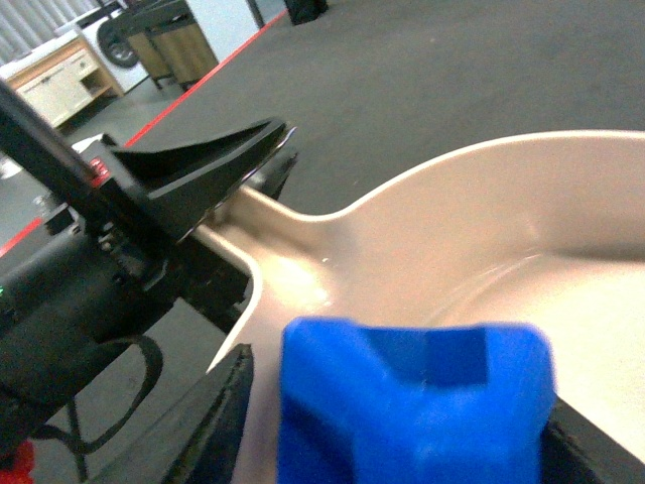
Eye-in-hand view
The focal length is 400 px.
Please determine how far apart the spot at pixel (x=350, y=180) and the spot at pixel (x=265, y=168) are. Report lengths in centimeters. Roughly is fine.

38

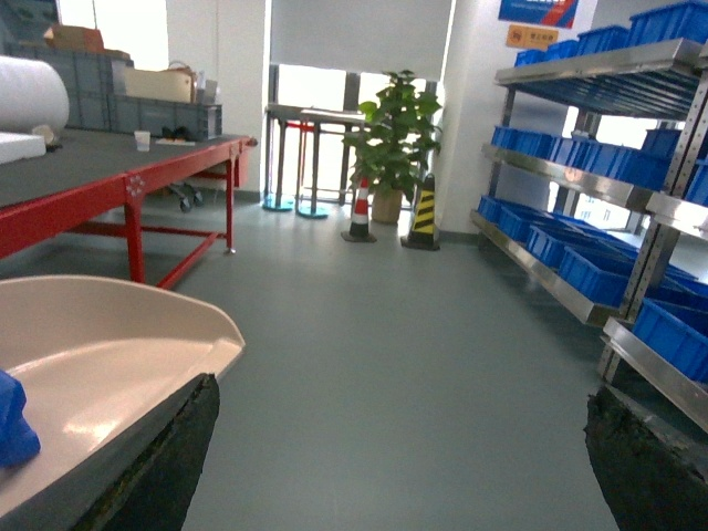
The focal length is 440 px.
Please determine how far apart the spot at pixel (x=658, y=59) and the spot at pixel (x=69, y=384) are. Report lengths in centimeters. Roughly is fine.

225

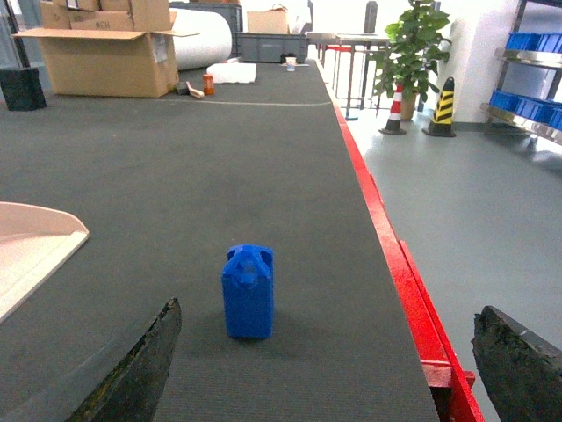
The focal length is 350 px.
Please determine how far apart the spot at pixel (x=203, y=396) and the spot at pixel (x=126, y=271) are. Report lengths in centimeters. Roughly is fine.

22

